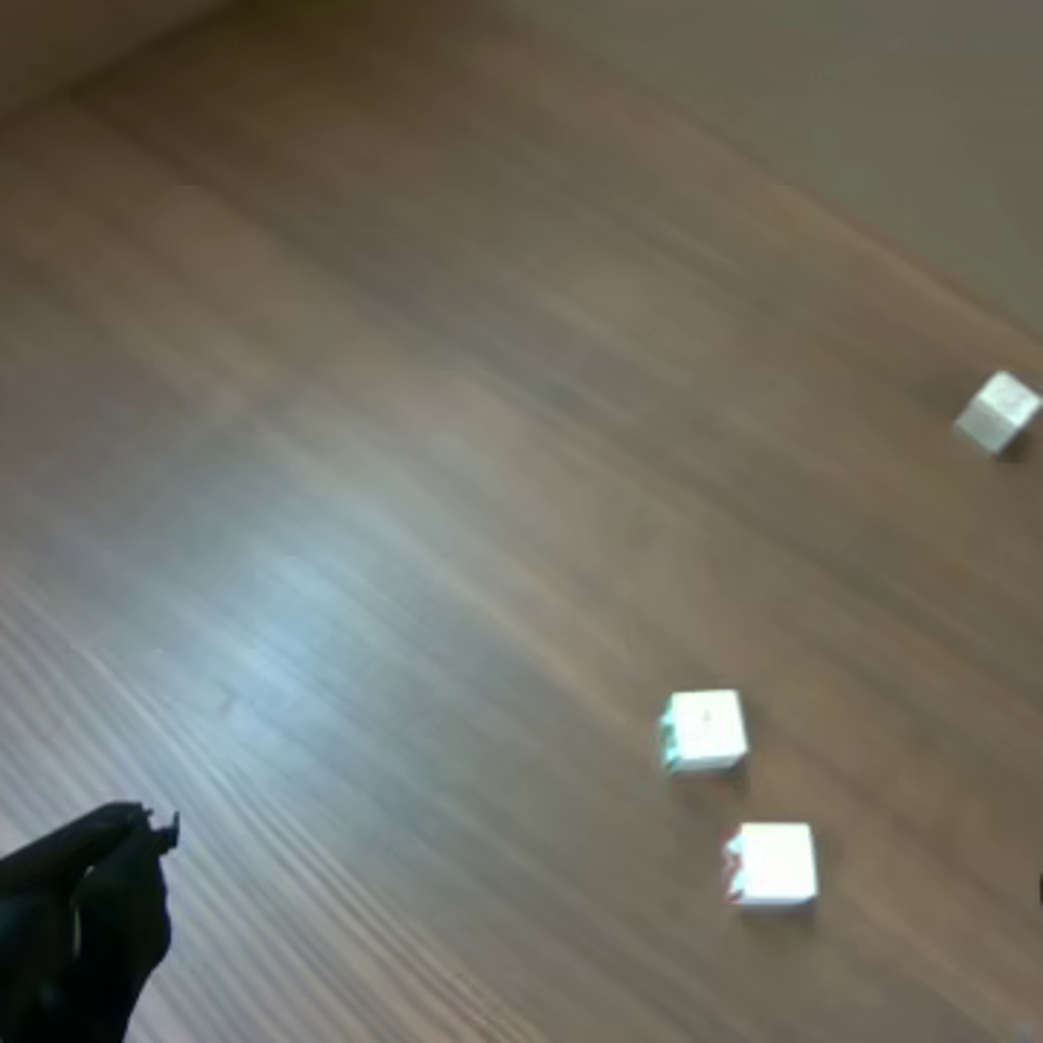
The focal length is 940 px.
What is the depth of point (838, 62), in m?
0.562
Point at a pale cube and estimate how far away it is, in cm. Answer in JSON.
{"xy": [772, 867], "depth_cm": 39.5}
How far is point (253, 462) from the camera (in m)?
0.480
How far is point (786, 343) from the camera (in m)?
0.575
